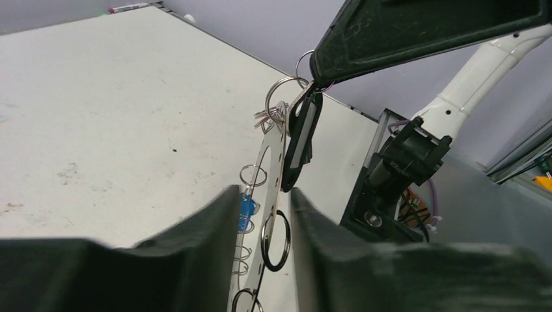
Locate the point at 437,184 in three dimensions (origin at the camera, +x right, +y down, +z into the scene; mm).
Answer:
(344, 52, 590)

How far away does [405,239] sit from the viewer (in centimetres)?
44.9

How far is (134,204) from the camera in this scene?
1.200 feet

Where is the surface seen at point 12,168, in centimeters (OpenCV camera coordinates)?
(-33.1, 1.2, 35.2)

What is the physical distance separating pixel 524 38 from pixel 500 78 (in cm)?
5.0

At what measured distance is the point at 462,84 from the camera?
38.5 cm

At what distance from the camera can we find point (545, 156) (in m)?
0.602

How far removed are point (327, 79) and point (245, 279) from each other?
0.976 ft

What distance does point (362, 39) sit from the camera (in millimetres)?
106

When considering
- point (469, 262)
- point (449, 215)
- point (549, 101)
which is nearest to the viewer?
point (469, 262)

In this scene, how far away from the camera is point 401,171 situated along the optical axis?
1.409 ft

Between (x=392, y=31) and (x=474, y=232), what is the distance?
55.8 centimetres

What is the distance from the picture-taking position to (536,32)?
34.4 centimetres

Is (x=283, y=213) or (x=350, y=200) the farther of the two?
(x=350, y=200)

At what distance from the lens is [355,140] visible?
0.615 metres

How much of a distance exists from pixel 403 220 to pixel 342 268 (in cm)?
50.9

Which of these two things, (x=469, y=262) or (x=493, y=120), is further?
(x=493, y=120)
